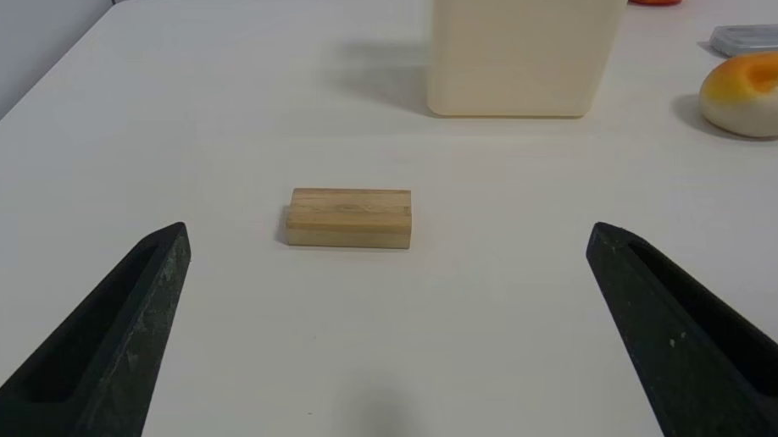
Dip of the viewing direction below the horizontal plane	39 degrees
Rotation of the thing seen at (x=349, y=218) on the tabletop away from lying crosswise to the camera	3 degrees
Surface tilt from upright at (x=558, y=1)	5 degrees
